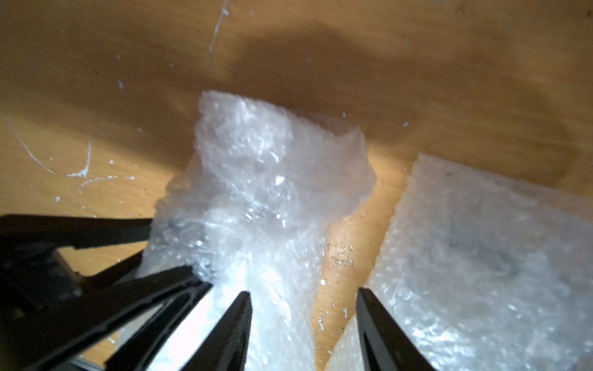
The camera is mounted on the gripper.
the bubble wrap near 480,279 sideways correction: right: 8cm
